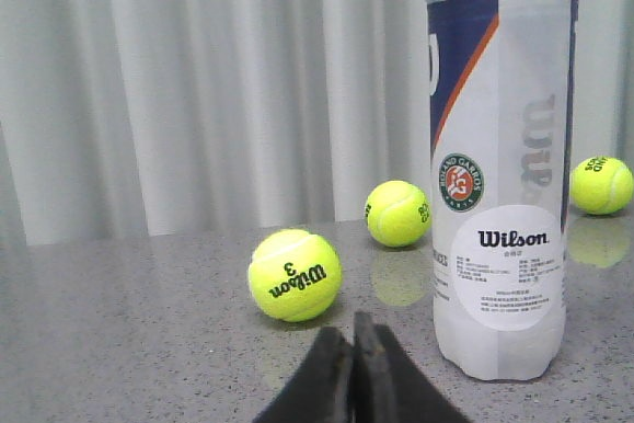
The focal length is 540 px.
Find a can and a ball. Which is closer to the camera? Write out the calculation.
Can: pixel (500, 186), depth ~ 26.8 cm
Ball: pixel (294, 275), depth ~ 36.7 cm
Comparison: 26.8 < 36.7
Closer to the camera: can
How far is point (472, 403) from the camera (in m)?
0.287
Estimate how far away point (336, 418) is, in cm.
8.2
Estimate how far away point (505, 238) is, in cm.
27.4
